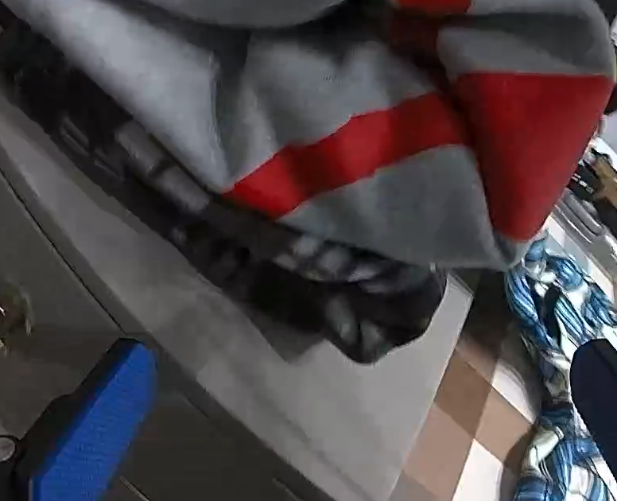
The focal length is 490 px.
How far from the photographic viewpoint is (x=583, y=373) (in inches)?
3.71

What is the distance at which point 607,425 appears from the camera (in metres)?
0.081

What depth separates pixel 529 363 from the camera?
1.311 ft

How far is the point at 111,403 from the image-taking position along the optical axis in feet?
0.301

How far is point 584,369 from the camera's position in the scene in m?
0.093

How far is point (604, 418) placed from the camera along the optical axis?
0.082m

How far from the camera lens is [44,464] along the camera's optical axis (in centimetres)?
6.7

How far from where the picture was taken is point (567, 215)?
1215 mm

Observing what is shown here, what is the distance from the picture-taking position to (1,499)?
0.190 ft

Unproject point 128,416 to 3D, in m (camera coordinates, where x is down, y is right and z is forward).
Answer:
(0.036, -0.040, 0.098)
